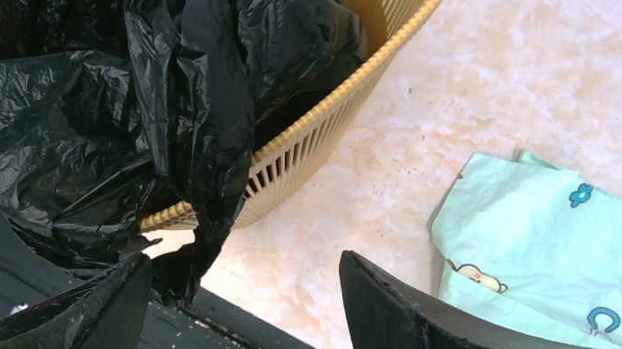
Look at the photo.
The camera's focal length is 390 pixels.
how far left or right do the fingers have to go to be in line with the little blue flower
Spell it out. Three hundred twenty-four millimetres right
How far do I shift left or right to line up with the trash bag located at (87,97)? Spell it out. Sixty-two millimetres left
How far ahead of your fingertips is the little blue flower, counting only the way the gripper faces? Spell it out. One hundred sixty-seven millimetres
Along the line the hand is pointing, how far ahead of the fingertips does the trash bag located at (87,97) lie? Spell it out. Fifty-one millimetres
